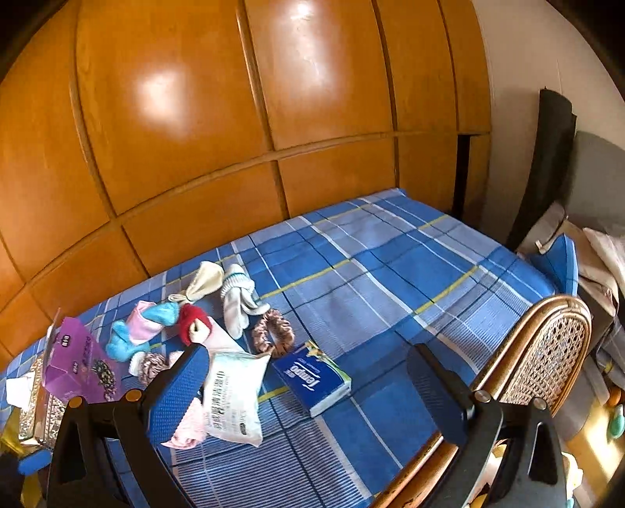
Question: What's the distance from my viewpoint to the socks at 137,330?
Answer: 0.265 metres

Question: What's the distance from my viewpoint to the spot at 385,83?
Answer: 0.499 metres

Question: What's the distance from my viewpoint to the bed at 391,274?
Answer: 0.356 metres

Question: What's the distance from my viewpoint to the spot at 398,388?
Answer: 0.213 metres

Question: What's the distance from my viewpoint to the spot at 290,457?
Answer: 0.174 metres

